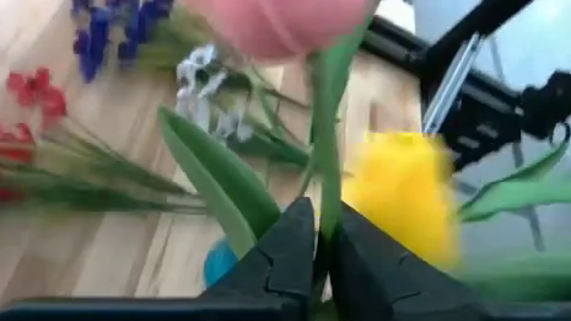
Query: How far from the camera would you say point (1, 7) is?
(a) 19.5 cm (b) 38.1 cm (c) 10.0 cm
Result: b
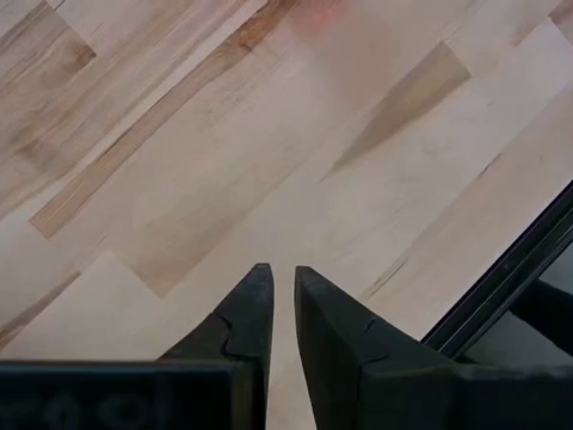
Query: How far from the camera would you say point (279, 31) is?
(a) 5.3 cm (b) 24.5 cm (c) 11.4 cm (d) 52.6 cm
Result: b
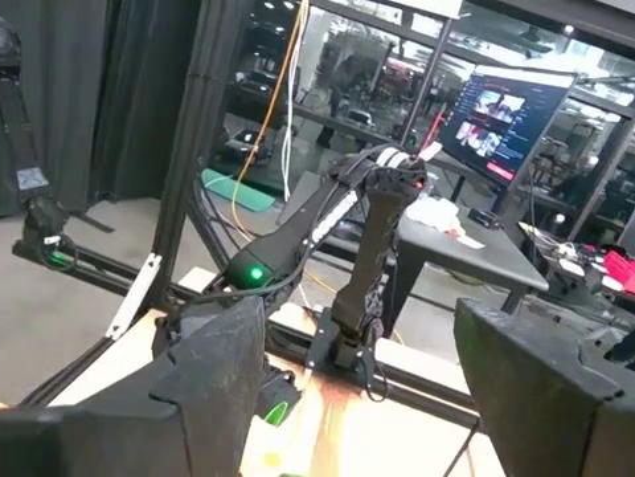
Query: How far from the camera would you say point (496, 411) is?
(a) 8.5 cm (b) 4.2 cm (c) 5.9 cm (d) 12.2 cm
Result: a
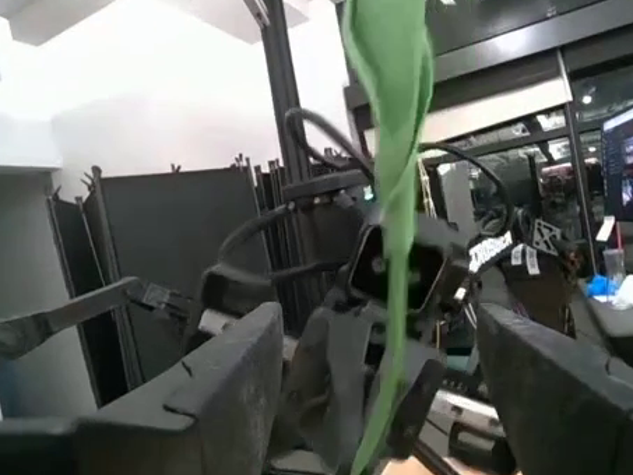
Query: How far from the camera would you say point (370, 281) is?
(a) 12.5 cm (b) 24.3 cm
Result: b
